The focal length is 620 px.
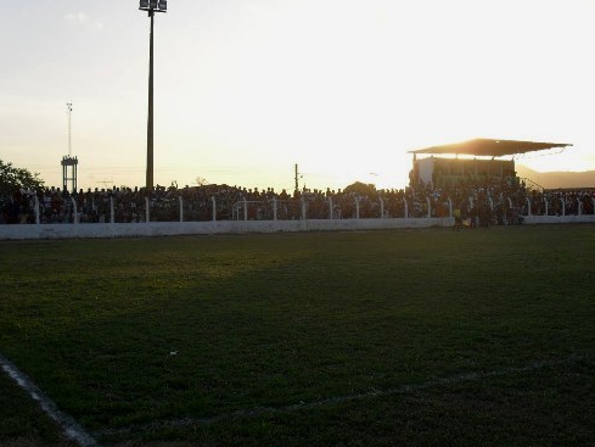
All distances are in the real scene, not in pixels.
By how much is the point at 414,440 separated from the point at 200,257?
13542 millimetres

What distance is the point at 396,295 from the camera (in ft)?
33.4

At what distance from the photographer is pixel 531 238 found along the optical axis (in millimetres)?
25337

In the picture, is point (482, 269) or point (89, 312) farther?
point (482, 269)

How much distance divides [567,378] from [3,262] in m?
14.5

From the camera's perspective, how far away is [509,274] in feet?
42.4

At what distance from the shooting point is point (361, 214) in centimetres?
3447

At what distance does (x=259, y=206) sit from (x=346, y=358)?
83.4 feet

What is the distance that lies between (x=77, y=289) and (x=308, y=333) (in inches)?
219

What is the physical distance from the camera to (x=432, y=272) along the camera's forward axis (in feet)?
44.0

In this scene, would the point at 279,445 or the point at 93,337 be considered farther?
the point at 93,337

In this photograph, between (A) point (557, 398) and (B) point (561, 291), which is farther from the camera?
(B) point (561, 291)

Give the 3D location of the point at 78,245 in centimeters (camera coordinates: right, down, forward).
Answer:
(-773, 77, 2210)

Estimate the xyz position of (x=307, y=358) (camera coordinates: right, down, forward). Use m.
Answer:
(0.10, 1.34, 6.21)

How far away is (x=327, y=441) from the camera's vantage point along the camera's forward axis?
417 centimetres

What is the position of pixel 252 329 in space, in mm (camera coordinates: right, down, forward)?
(-546, 1282, 7582)

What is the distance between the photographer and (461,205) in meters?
36.0

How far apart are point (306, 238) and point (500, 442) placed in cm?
2234

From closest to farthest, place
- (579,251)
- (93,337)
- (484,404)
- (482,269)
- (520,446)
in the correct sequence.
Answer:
(520,446), (484,404), (93,337), (482,269), (579,251)

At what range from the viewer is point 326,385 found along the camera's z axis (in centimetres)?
532

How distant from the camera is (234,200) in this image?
31.1m

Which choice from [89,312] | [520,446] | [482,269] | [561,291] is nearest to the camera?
[520,446]

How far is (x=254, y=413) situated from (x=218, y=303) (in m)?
4.84
